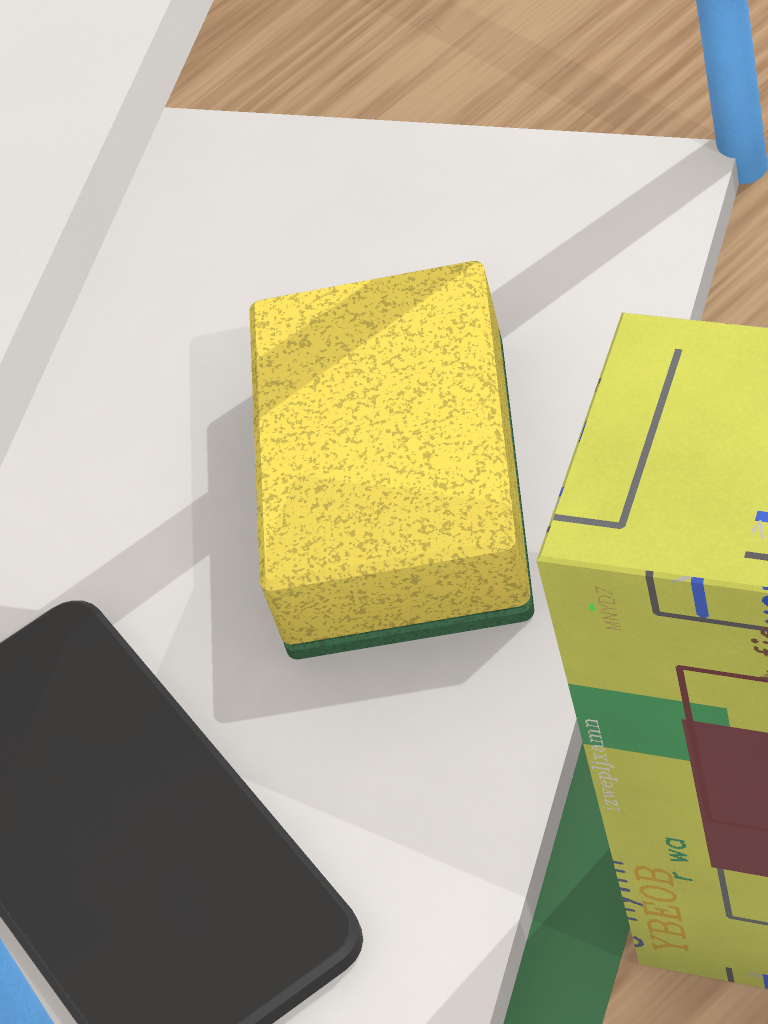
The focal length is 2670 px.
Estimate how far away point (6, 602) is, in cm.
74.3
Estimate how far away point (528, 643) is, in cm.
69.9
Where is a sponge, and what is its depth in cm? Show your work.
Location: (386, 463)
Edges: (256, 475), (514, 444)
Size in the image = √((514 - 256)² + (475 - 444)²) = 260 px
Physical size ≈ 7.0 cm
Distance from the camera = focal length × physical size / size in the image = 2670 × 7.0 / 260 = 71.9 cm
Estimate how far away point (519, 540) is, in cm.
69.3
